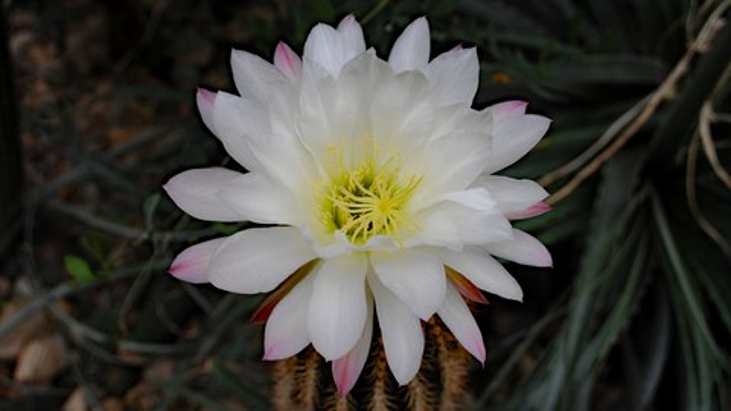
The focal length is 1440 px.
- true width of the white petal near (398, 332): 13 millimetres
